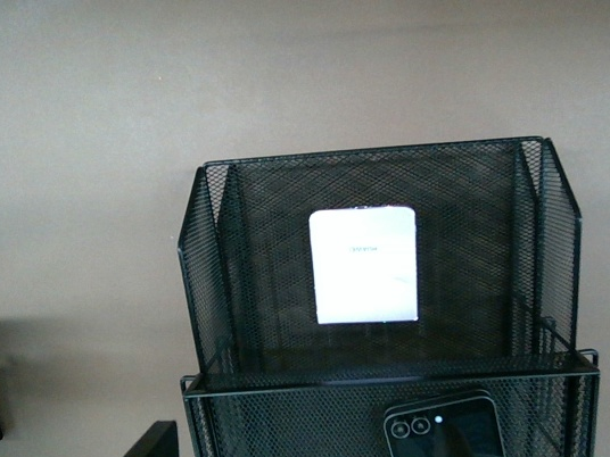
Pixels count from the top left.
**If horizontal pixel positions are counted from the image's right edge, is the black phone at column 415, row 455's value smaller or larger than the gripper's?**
smaller

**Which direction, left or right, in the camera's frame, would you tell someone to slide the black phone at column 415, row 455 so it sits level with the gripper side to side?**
left

